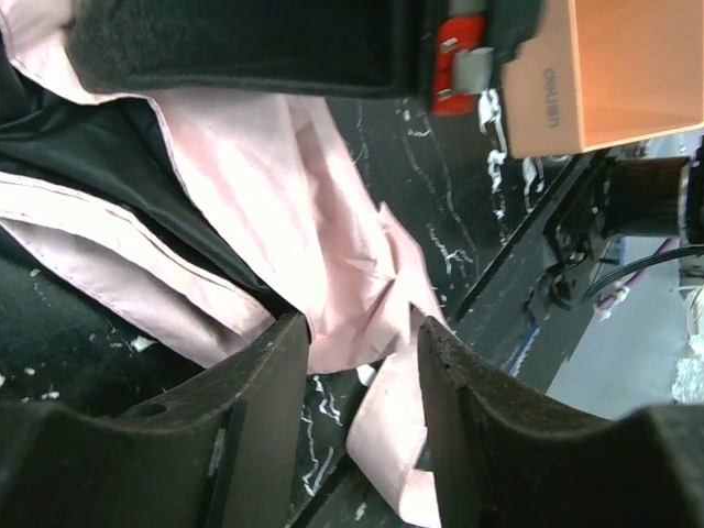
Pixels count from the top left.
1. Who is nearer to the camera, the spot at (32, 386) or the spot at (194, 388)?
the spot at (194, 388)
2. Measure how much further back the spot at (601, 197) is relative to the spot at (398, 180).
15.0 cm
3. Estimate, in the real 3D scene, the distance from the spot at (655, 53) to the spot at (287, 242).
24.8 cm
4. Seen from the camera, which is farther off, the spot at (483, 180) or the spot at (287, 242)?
the spot at (483, 180)
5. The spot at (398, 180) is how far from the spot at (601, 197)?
23.0 cm
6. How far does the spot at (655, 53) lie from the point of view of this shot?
25.9 cm
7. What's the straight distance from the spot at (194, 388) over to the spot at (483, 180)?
21.5 cm
